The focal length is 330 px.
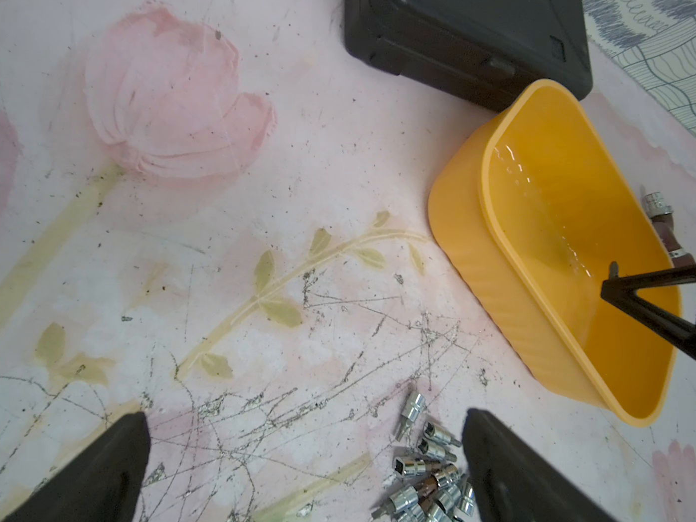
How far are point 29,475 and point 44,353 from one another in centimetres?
5.0

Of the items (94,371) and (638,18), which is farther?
(638,18)

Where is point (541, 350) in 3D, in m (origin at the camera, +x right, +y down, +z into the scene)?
(0.146, 0.063, 0.284)

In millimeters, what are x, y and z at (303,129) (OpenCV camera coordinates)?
(-33, -89, 236)

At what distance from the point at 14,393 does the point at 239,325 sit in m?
0.108

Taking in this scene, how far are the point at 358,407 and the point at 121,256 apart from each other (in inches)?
6.81

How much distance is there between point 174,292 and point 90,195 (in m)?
0.065

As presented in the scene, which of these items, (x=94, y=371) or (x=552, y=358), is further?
(x=552, y=358)

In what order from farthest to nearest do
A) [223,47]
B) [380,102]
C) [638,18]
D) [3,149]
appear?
[638,18] > [380,102] > [223,47] > [3,149]

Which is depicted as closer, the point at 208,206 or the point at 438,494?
the point at 208,206

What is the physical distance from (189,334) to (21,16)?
184 mm

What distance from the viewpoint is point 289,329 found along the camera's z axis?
0.704 feet

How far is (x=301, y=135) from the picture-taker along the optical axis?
0.234 meters

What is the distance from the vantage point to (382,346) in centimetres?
25.1

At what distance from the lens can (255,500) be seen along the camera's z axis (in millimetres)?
193

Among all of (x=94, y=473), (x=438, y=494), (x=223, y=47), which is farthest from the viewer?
(x=438, y=494)

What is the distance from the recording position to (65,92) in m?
0.160

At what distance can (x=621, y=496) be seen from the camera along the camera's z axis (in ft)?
1.241

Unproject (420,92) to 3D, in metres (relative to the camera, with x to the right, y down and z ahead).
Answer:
(0.063, -0.140, 0.301)

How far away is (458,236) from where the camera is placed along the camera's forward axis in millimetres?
261

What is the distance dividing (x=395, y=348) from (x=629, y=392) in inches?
8.12

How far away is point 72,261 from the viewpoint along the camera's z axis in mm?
156

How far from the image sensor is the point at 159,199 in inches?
7.10
